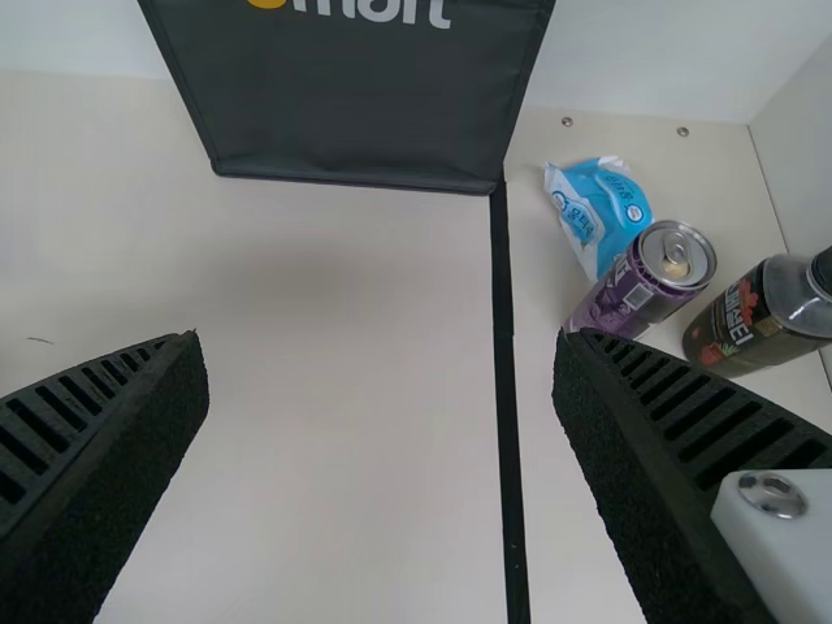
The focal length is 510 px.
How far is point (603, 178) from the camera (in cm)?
47.7
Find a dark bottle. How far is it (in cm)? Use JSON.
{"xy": [770, 319], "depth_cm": 36.9}
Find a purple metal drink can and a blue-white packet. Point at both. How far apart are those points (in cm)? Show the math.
Purple metal drink can: at (666, 267), depth ≈ 33.8 cm
Blue-white packet: at (602, 207), depth ≈ 46.9 cm
Difference across the image ≈ 6.7 cm
Depth difference = 46.9 − 33.8 = 13.1 cm
Total distance = √(difference across the image² + depth difference²) = √(6.7² + 13.1²) = 14.7 cm
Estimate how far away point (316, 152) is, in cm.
48.9
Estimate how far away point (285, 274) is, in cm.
48.1
